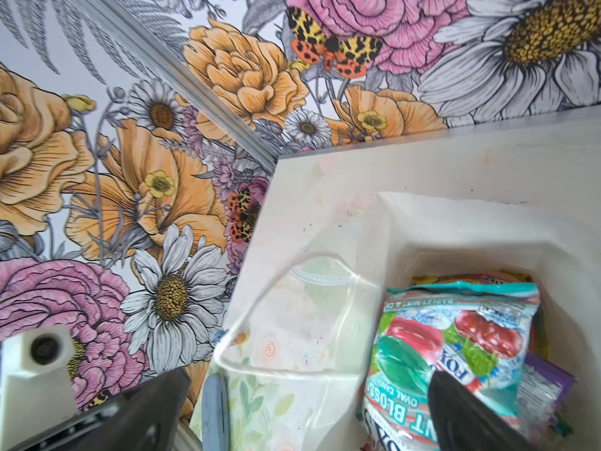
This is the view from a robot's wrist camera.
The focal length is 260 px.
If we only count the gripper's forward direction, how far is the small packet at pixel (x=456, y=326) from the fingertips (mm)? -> 66
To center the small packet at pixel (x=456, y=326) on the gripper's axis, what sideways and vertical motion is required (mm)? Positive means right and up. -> (+105, -38)
